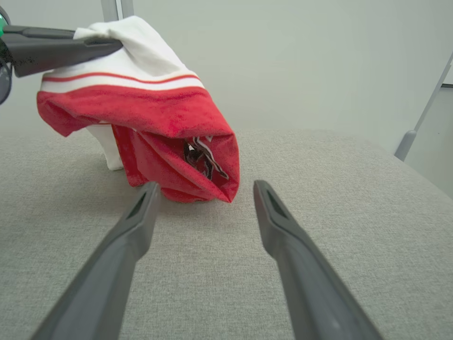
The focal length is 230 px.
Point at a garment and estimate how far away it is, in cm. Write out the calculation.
Position in the image: (133, 90)
Edges: (82, 63), (239, 176)
Size in pixels = √((239 − 82)² + (176 − 63)²) = 193 px
Physical size ≈ 16.2 cm
Distance = focal length × physical size ÷ size in pixels = 230 × 16.2 ÷ 193 = 19.3 cm
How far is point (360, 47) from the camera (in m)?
0.660
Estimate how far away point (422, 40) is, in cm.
64.2
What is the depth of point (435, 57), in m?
0.667
